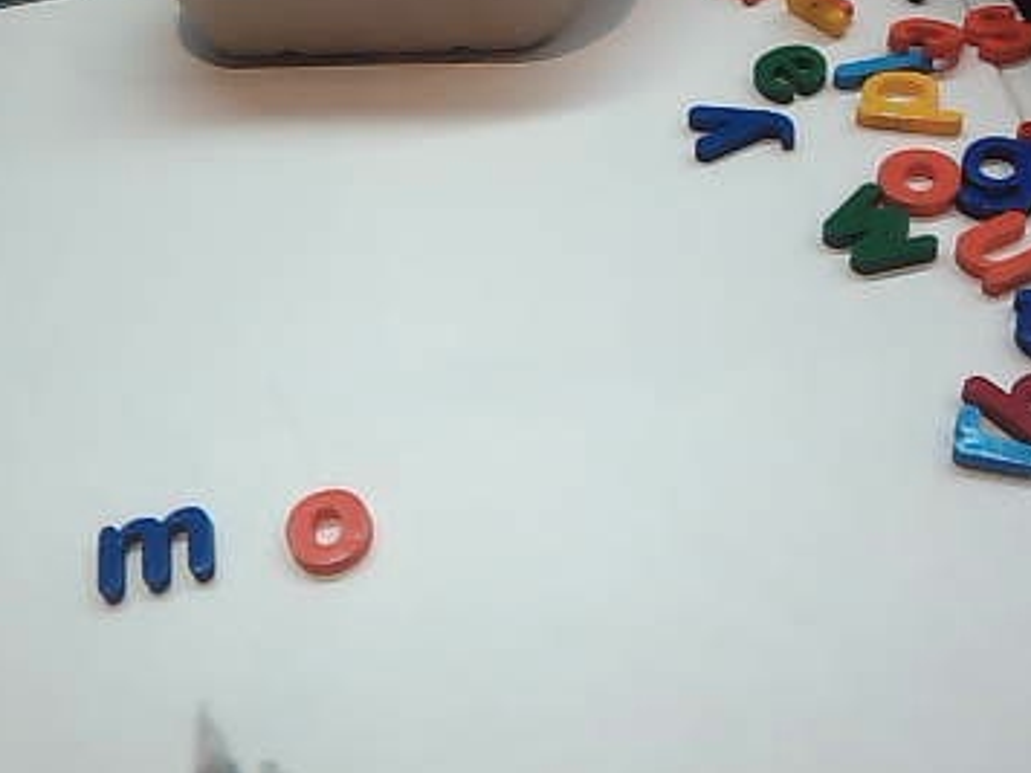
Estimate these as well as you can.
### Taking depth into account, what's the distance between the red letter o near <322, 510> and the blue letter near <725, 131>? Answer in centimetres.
I get 18.6 cm.

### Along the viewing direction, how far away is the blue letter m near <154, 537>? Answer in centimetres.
37.8 cm or so.

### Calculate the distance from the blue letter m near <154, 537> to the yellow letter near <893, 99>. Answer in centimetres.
They're about 27.6 cm apart.

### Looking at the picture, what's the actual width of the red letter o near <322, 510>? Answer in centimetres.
Best guess: 2.4 cm.

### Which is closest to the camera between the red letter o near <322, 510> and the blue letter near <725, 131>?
It looks like the red letter o is nearer.

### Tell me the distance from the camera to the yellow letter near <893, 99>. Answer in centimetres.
The camera is 43.6 cm from the yellow letter near <893, 99>.

